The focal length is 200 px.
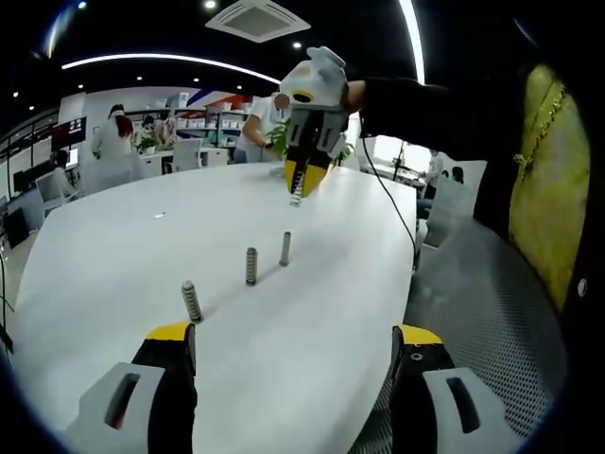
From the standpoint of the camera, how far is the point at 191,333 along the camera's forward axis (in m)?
0.089

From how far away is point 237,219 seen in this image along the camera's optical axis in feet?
1.564

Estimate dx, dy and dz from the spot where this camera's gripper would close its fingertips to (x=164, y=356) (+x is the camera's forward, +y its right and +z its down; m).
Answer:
(-0.056, -0.060, -0.007)

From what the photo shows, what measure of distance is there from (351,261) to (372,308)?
0.408 feet

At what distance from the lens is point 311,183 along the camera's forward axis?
0.264 meters

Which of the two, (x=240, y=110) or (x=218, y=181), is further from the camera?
(x=240, y=110)

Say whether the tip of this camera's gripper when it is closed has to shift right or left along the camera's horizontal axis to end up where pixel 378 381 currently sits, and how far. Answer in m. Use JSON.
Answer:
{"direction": "right", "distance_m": 0.083}

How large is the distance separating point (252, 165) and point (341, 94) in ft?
4.238

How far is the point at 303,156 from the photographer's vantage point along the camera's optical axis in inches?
10.56

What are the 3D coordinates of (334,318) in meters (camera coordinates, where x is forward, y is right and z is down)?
(0.244, 0.047, 0.108)

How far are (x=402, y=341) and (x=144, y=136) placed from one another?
4.106 meters

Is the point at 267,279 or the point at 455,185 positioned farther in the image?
the point at 455,185

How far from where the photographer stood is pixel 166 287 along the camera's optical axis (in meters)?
0.240

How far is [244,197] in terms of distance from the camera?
649mm

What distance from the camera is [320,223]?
0.520 metres

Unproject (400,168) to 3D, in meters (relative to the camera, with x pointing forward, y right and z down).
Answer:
(2.996, 1.767, -1.153)

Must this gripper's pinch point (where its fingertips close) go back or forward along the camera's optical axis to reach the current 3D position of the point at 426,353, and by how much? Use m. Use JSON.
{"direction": "back", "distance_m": 0.050}

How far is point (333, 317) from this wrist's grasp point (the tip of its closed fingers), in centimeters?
14.4

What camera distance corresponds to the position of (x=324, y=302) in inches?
10.62

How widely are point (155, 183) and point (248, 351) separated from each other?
3.012ft

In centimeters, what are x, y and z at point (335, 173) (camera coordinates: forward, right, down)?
(147.7, 28.6, -47.9)

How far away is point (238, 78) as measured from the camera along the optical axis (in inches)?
160.47

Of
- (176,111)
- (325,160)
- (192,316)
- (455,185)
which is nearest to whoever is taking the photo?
(192,316)

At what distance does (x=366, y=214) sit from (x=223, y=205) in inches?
18.35

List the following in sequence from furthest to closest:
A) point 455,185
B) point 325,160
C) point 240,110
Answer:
point 240,110 → point 455,185 → point 325,160

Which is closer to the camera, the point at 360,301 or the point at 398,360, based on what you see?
the point at 398,360

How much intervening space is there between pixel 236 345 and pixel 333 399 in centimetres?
11.7
